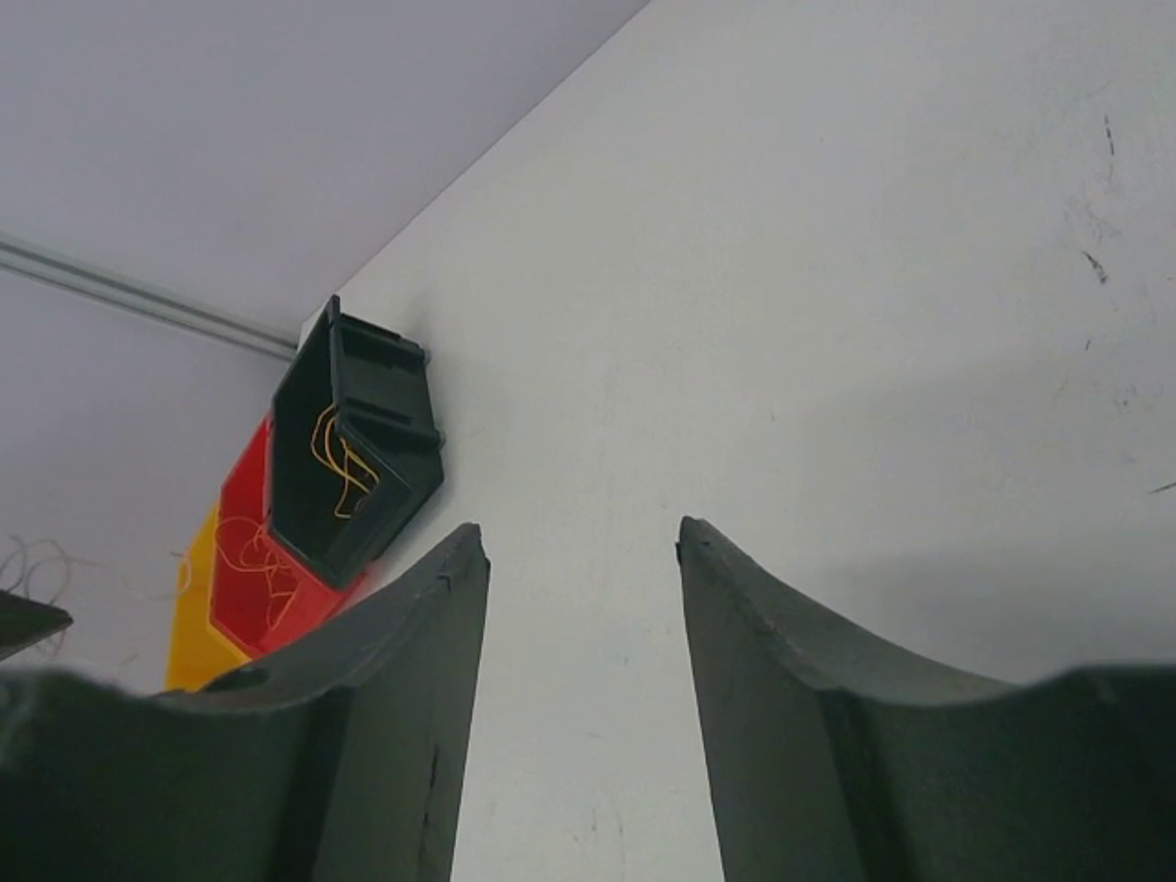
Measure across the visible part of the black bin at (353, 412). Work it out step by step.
True span: about 17.6 cm
Edges: (289, 550), (414, 344)
Span in the image = sqrt((414 - 289)^2 + (550 - 344)^2) = 241 px
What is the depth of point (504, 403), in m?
0.458
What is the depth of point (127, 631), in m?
0.767
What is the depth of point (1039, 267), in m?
0.223
